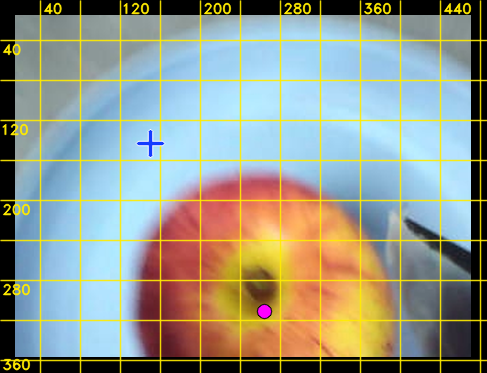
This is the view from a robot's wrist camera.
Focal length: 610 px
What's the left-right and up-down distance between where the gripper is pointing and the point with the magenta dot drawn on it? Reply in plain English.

1.9 centimetres right and 2.4 centimetres down.

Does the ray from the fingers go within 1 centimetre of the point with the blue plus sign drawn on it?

no

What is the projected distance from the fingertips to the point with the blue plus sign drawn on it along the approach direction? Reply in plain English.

12.0 centimetres more.

